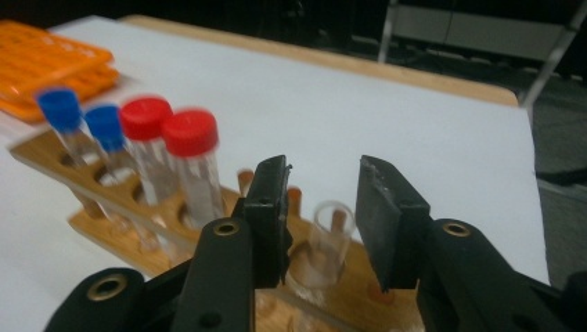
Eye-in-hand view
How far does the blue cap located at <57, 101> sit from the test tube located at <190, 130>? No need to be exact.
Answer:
approximately 0.08 meters
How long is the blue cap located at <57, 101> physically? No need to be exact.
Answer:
approximately 0.02 meters
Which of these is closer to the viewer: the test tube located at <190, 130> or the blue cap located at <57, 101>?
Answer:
the test tube
